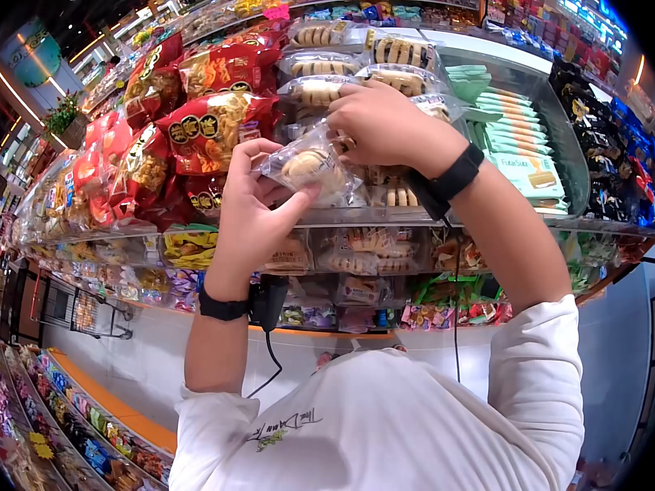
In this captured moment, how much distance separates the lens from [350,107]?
239mm

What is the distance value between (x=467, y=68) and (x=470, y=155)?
0.765 ft

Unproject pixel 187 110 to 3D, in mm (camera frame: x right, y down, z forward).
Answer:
(-158, -156, 224)

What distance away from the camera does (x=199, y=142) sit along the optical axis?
0.804 ft

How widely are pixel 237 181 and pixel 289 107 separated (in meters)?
0.215

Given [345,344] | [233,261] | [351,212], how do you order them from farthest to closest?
[345,344]
[351,212]
[233,261]

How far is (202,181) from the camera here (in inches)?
11.61

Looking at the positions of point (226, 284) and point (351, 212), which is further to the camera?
point (351, 212)

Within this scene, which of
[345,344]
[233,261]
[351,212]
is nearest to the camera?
[233,261]

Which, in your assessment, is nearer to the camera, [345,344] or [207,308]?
[207,308]

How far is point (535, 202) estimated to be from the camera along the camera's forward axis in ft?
0.921

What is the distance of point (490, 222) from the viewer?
204 mm

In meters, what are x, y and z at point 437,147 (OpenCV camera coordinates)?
(0.103, -0.091, 0.206)

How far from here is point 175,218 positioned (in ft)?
1.101

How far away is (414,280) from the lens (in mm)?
741

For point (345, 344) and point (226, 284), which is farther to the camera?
point (345, 344)

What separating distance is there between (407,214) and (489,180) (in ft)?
0.486

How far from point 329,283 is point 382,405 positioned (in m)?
0.629

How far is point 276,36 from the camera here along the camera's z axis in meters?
0.297

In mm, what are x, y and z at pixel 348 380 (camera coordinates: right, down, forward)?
(34, 203, 340)

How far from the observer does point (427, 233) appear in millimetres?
511

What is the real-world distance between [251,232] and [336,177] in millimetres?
112

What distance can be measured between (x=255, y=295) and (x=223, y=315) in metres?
0.049
